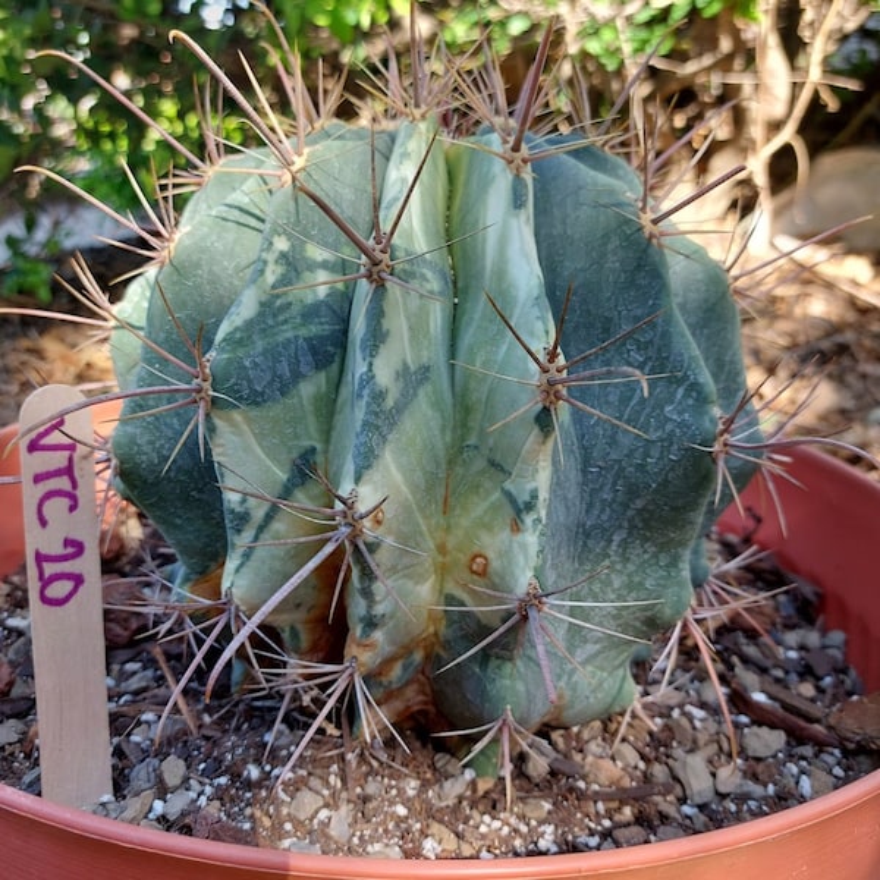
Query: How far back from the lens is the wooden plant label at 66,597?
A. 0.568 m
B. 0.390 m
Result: B
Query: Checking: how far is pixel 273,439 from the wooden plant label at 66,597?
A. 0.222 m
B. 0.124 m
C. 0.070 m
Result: C
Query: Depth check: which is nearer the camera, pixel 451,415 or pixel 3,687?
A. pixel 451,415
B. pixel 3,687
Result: A
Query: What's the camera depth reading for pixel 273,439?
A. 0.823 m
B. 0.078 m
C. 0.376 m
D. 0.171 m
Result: C
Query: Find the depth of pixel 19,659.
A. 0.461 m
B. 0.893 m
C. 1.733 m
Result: A
